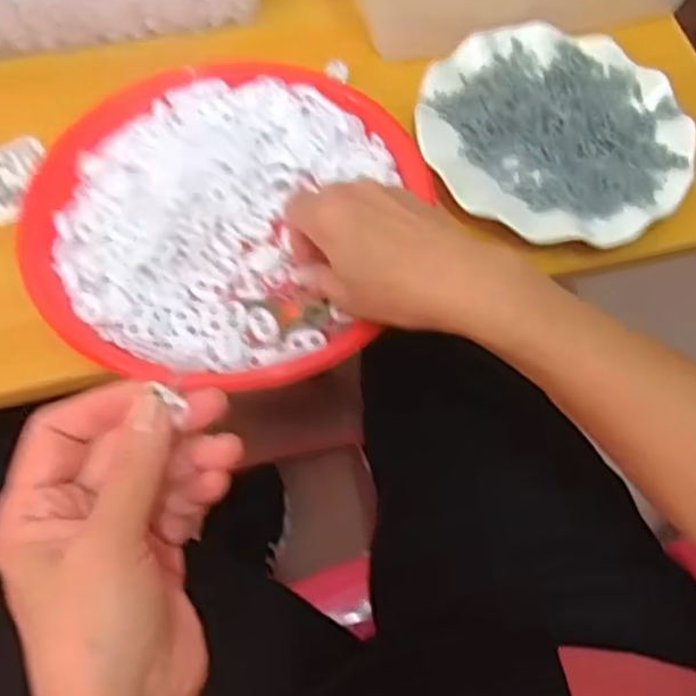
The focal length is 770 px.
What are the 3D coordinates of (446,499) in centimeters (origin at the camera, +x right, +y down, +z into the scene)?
(6.9, 10.5, 52.9)

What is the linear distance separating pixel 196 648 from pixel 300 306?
0.221 meters

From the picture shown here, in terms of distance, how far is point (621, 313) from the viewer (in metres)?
1.005

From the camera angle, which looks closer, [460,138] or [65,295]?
[65,295]

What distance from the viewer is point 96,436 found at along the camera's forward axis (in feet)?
1.032

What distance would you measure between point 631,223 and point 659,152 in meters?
0.069

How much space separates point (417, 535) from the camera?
0.533 m

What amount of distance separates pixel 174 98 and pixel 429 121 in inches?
6.59

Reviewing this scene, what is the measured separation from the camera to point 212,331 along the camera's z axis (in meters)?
0.455

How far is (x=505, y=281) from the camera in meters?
0.352

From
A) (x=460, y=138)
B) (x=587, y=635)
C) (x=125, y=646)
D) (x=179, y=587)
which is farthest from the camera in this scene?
(x=460, y=138)

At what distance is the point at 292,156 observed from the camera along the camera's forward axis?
510 mm

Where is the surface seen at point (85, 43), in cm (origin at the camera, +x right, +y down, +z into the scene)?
(-18.2, -21.4, 57.2)

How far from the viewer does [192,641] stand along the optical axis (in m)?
0.296

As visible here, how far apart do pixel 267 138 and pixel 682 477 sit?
0.335 m

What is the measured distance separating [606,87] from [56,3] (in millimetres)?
375

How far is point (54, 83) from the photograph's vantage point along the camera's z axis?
61.5 cm

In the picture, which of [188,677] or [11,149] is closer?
[188,677]

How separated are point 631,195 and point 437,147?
0.129m

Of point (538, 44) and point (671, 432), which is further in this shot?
point (538, 44)

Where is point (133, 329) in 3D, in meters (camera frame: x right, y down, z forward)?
(-0.120, -0.010, 0.455)

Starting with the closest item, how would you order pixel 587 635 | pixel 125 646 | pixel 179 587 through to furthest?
pixel 125 646, pixel 179 587, pixel 587 635

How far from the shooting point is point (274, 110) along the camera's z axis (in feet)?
1.700
